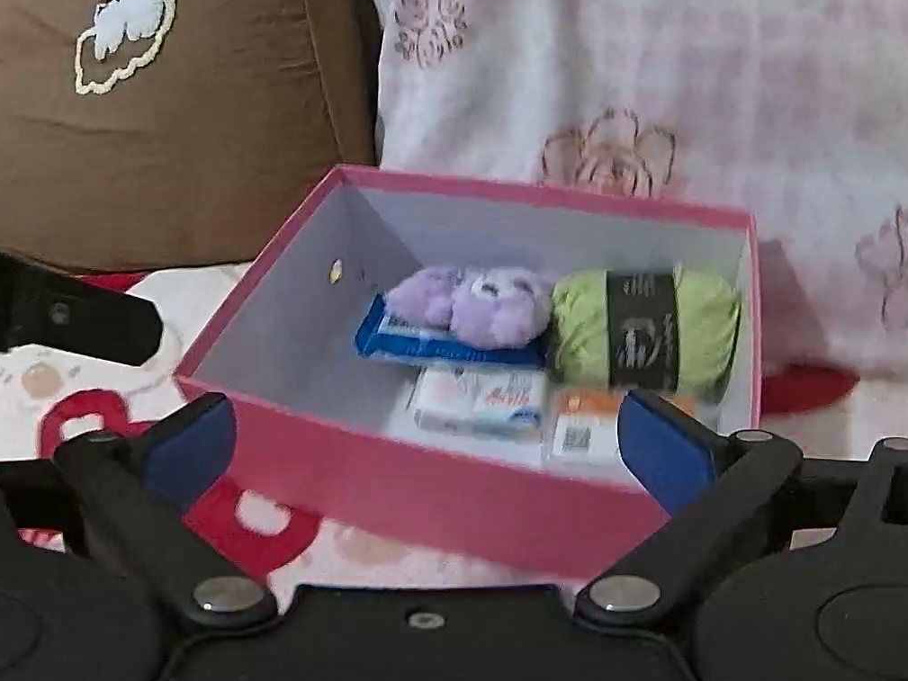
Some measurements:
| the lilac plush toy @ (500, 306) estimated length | 0.102m. |
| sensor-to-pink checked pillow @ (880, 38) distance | 0.323m. |
